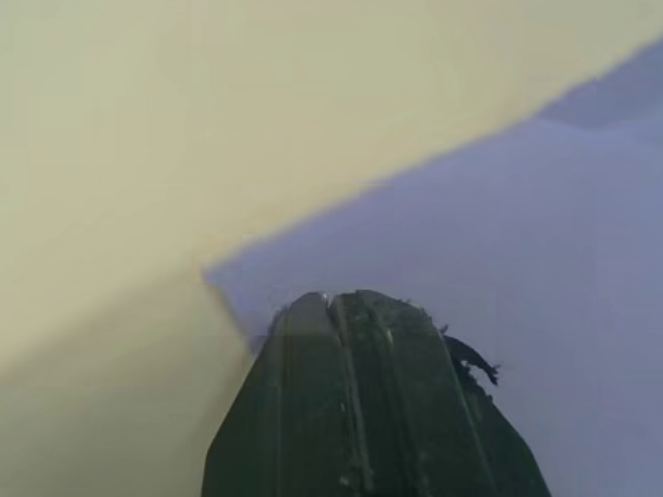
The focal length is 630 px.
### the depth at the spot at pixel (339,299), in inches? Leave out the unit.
3.3

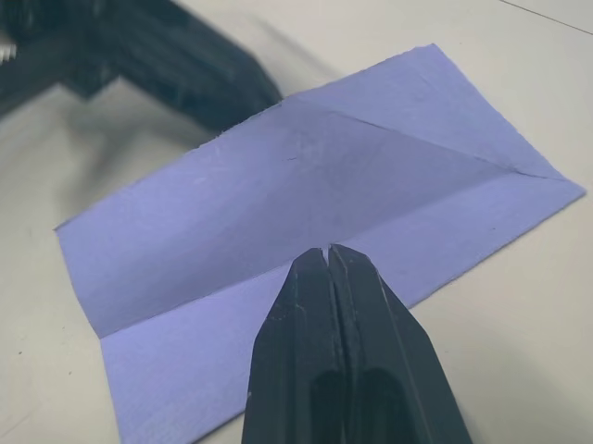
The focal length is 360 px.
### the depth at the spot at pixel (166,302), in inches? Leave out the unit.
4.3

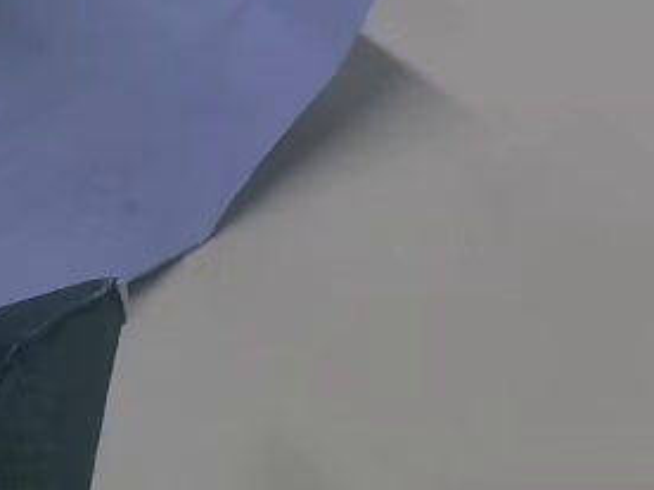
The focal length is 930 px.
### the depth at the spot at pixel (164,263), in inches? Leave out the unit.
7.2

